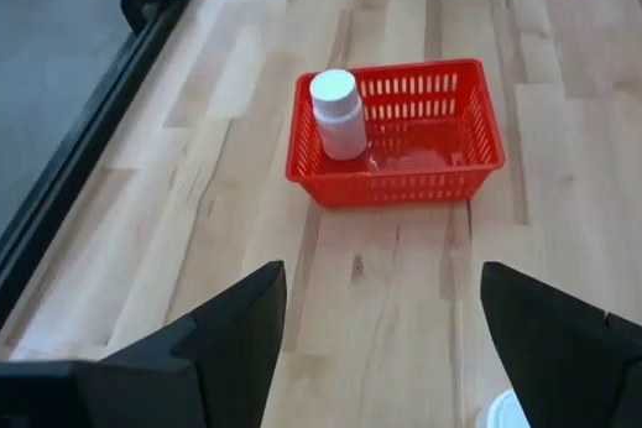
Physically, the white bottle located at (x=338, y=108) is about 77 mm in length.
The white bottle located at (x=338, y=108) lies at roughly 305 mm from the camera.
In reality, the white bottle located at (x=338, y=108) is 39 mm wide.
